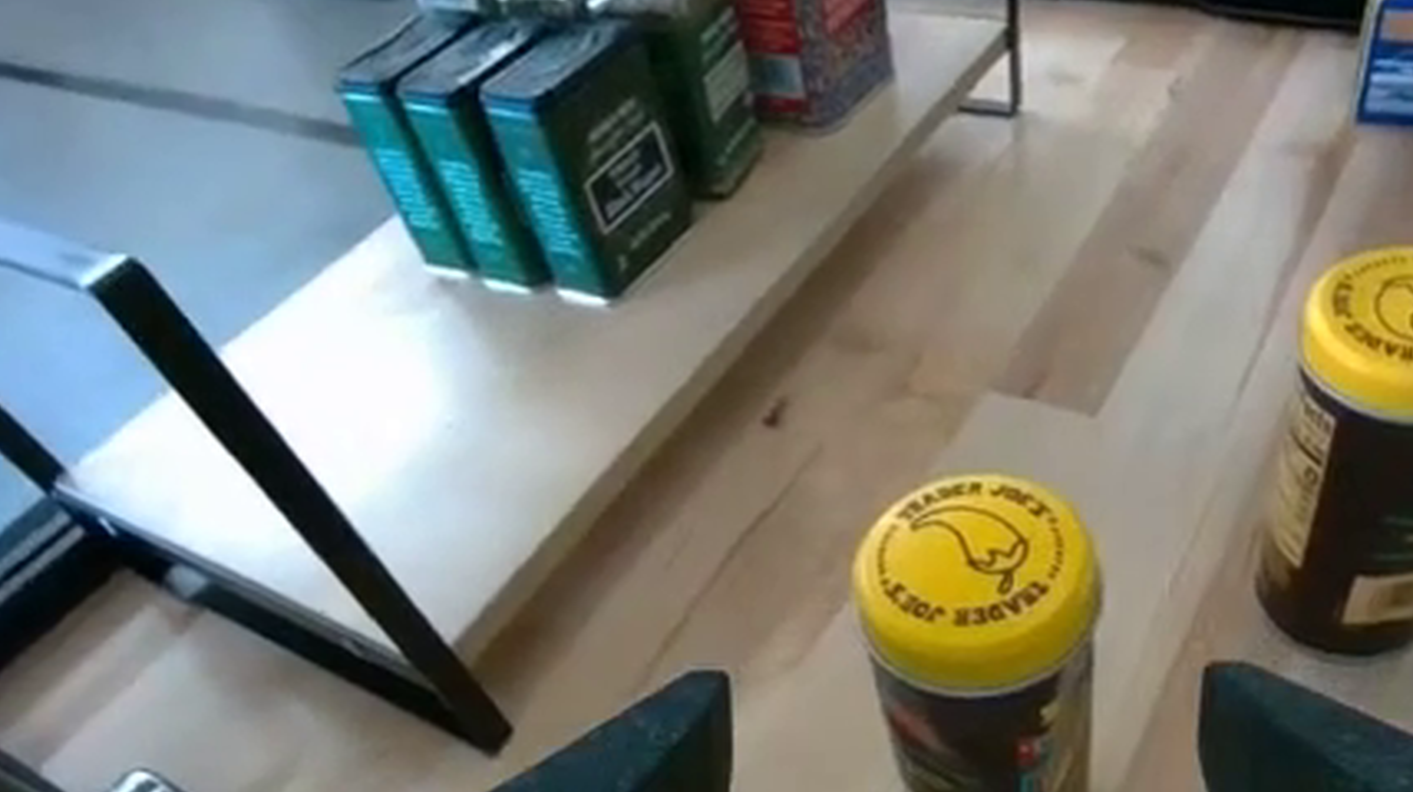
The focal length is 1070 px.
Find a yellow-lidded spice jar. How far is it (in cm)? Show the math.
Location: (975, 559)
Endpoints: (884, 707), (1090, 658)
Apparent size = sqrt((1090 - 884)^2 + (707 - 658)^2) = 212 px
Physical size ≈ 4.3 cm
Depth = focal length * physical size / apparent size = 1070 * 4.3 / 212 = 21.7 cm
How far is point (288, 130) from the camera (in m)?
2.79
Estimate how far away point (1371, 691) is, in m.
0.30
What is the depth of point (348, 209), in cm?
246.1
